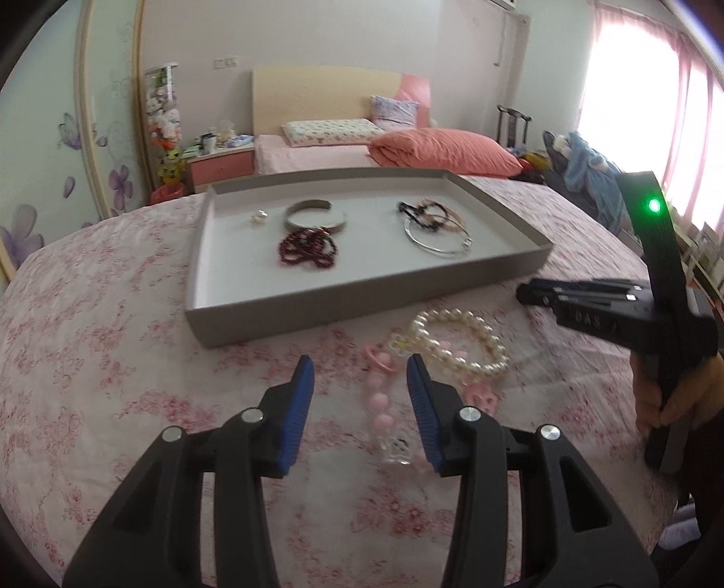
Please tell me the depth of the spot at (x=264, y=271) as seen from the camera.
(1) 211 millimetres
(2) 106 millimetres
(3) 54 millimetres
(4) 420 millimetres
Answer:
(1) 211 millimetres
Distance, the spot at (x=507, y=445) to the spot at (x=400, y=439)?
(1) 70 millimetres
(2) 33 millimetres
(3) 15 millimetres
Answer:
(1) 70 millimetres
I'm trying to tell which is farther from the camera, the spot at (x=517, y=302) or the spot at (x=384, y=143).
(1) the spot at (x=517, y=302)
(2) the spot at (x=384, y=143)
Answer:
(2) the spot at (x=384, y=143)
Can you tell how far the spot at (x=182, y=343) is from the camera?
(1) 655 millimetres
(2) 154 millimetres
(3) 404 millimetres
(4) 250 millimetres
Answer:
(2) 154 millimetres
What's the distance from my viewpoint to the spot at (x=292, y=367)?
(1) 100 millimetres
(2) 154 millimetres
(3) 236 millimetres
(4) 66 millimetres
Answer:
(2) 154 millimetres
